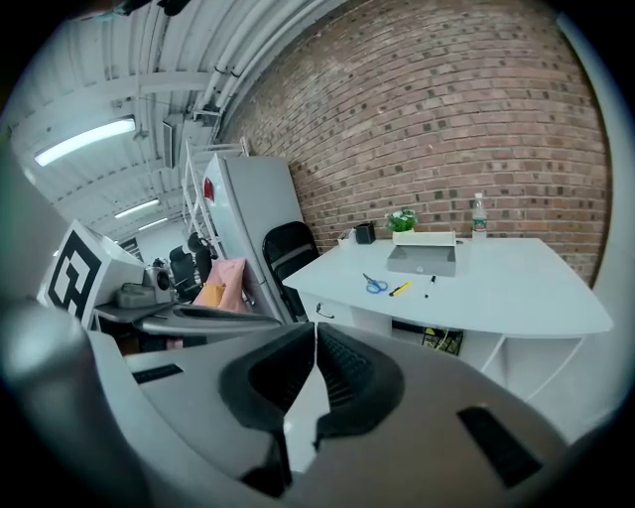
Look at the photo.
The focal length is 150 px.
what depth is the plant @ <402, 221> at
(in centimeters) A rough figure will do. approximately 70 cm
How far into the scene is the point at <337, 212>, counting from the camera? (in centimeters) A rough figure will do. approximately 106 cm
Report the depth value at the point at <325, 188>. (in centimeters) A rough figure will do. approximately 104 cm
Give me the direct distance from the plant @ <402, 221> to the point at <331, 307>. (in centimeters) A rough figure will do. approximately 54 cm
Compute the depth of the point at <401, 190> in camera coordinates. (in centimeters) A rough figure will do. approximately 74 cm
